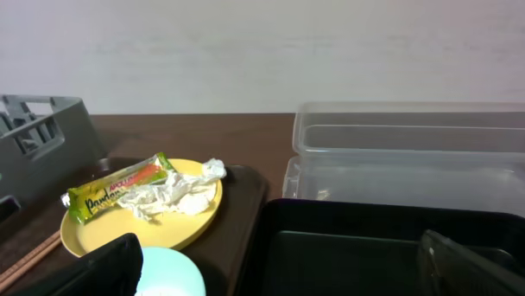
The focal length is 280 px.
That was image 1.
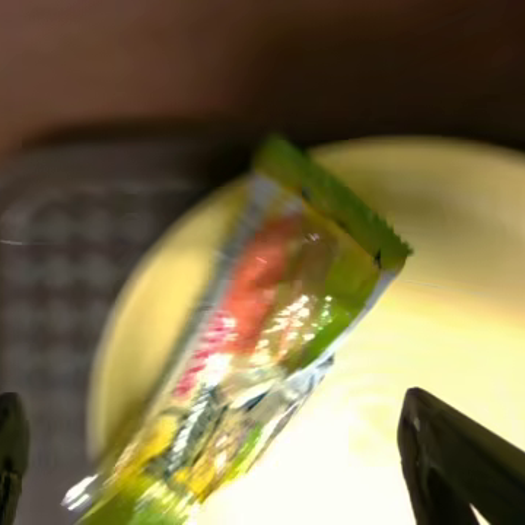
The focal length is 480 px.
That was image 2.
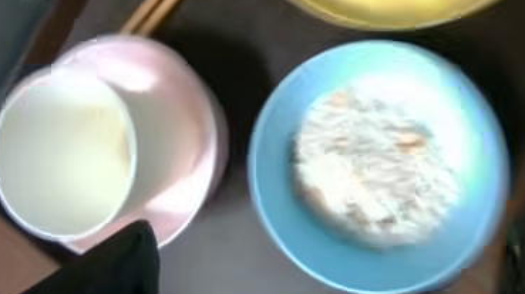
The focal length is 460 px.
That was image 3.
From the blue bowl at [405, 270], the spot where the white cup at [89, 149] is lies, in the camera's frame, 7 inches left, 2 inches up and 0 inches forward.
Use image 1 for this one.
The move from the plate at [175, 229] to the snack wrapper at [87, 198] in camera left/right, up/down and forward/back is 5 inches left, 1 inch up and 1 inch forward.
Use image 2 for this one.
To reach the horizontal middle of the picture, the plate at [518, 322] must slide left.
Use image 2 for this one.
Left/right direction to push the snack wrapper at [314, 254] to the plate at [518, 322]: right.
